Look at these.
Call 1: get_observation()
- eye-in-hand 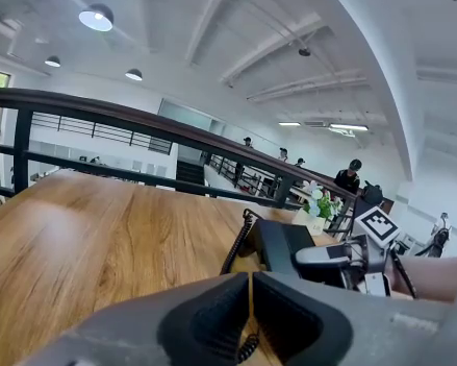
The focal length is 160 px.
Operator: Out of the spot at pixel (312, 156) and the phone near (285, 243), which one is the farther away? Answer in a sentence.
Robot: Seen from the camera, of the spot at pixel (312, 156) and the phone near (285, 243) the further one is the spot at pixel (312, 156).
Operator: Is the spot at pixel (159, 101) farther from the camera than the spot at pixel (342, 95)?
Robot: yes
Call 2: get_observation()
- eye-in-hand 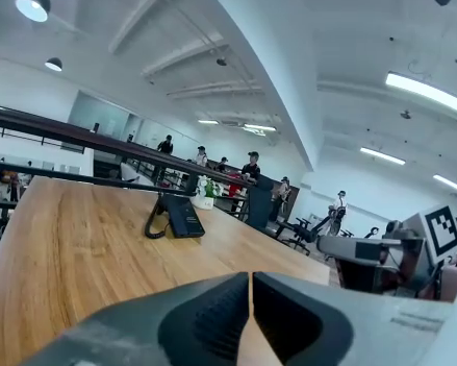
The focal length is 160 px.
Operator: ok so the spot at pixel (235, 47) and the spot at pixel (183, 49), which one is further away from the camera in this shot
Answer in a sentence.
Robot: Of the spot at pixel (235, 47) and the spot at pixel (183, 49), the more remote from the camera is the spot at pixel (183, 49).
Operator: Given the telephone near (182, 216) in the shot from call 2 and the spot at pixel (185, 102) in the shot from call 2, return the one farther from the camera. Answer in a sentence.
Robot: Of the telephone near (182, 216) in the shot from call 2 and the spot at pixel (185, 102) in the shot from call 2, the more remote from the camera is the spot at pixel (185, 102) in the shot from call 2.
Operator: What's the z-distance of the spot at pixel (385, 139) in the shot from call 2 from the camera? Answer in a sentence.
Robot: The spot at pixel (385, 139) in the shot from call 2 is at a depth of 3.22 metres.
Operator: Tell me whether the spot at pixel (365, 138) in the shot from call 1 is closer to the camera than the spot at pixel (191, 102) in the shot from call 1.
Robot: yes
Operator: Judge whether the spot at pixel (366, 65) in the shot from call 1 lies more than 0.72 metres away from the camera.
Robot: yes
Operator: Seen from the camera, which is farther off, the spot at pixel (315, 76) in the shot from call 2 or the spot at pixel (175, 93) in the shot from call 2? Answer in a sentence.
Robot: Between the spot at pixel (175, 93) in the shot from call 2 and the spot at pixel (315, 76) in the shot from call 2, the one that lies farther from the camera is the spot at pixel (175, 93) in the shot from call 2.
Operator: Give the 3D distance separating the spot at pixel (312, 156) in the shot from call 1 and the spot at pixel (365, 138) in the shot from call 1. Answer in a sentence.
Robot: distance from the spot at pixel (312, 156) in the shot from call 1 to the spot at pixel (365, 138) in the shot from call 1 is roughly 1.95 metres
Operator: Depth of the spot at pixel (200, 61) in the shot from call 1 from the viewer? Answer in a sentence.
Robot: The photo places the spot at pixel (200, 61) in the shot from call 1 at a depth of 4.88 metres.
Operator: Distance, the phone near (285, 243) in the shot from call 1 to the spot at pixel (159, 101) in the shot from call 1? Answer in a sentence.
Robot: distance from the phone near (285, 243) in the shot from call 1 to the spot at pixel (159, 101) in the shot from call 1 is roughly 6.58 metres
